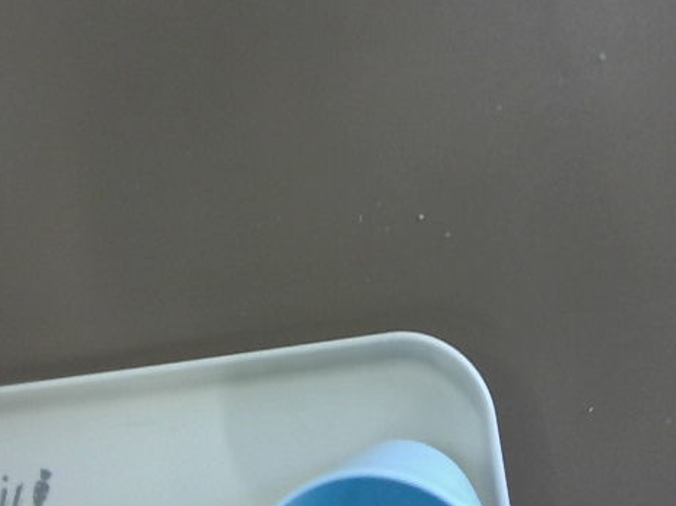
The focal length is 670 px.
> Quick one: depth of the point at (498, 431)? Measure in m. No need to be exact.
The distance from the camera to the point at (498, 431) is 0.26 m.
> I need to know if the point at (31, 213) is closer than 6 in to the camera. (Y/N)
N.
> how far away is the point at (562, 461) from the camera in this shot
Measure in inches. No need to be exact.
The distance from the camera to the point at (562, 461) is 10 in.
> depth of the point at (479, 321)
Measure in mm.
The camera is separated from the point at (479, 321) by 261 mm.
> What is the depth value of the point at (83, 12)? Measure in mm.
The range from the camera to the point at (83, 12) is 315 mm.
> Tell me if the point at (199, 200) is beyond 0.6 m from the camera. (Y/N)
N.
